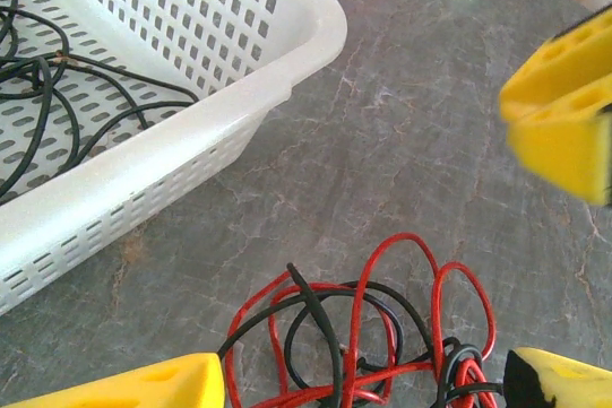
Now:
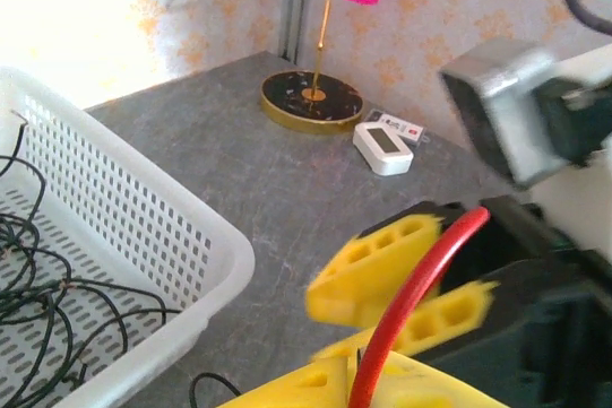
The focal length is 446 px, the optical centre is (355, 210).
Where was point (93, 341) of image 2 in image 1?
[105, 137]
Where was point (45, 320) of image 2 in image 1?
[38, 104]
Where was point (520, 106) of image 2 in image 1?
out of view
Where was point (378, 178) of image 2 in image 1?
out of view
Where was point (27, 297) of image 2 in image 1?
[10, 70]
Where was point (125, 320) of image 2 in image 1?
[146, 115]
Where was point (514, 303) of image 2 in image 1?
out of view
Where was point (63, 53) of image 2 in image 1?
out of view
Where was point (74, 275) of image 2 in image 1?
[72, 53]
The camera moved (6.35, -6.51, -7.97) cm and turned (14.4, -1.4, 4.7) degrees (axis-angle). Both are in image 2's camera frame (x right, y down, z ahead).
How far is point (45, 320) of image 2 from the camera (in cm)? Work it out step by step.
Match in image 1: (38, 104)
Lens distortion: small
Corrected for the turn = (38, 104) rotated by (-14.4, 1.4, -4.7) degrees = (57, 243)
Shift in y = 243 − 320 = -77 px
Pixels from centre = 243 − 210 = 33 px
Depth = (focal length × move down − pixels from centre × move ahead) / shift = (446 × (-6.51) − 33 × (-7.97)) / (-77) = (-2903.46 − (-263.01)) / (-77) = -2640.45 / (-77) = 34.3 cm
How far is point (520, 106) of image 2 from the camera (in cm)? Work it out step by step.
Match in image 1: out of view, so can't triangulate
Depth by eye ≈ 12.9 cm
